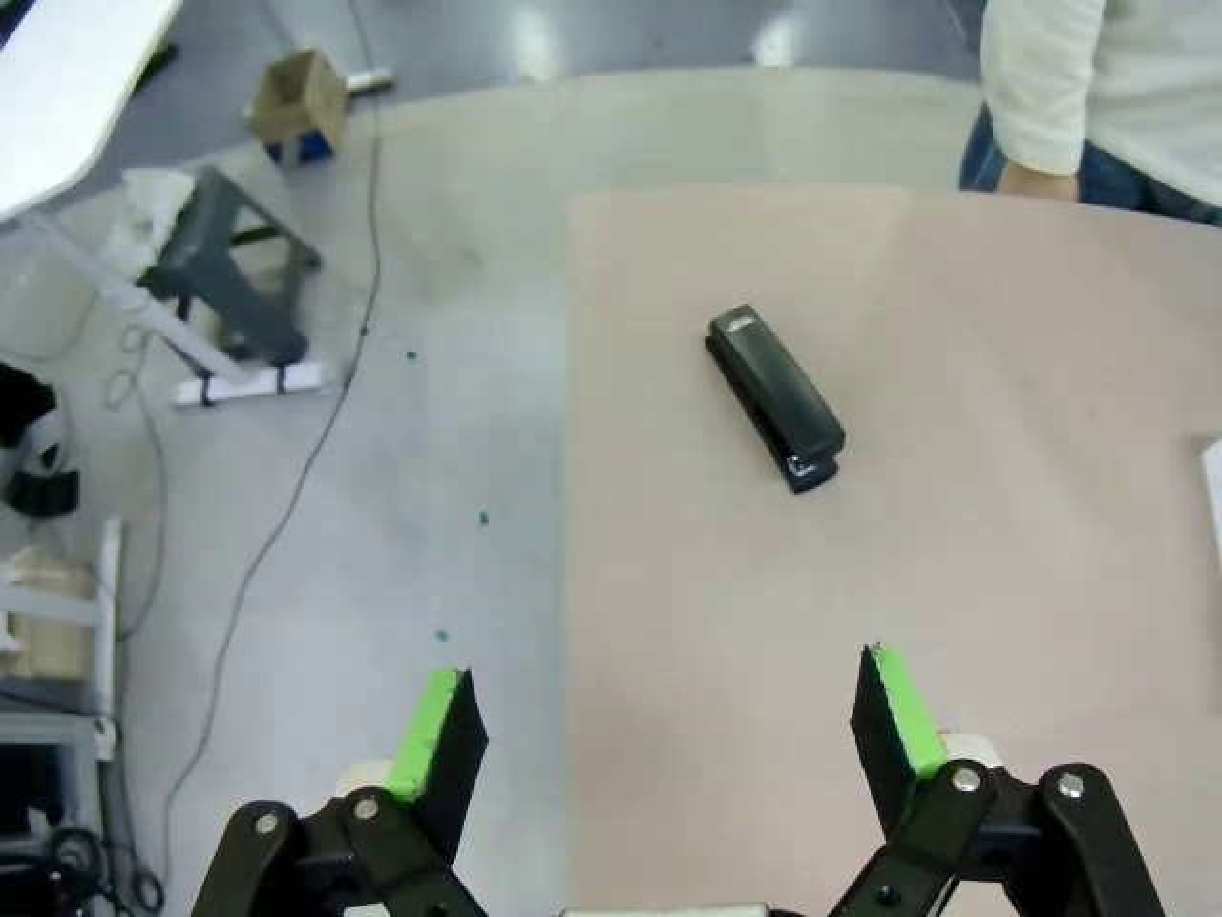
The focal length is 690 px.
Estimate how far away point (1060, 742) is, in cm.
36.2
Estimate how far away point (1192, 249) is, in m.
0.446
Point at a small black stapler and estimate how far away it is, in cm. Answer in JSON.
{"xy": [791, 415], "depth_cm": 38.5}
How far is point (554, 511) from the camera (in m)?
1.352
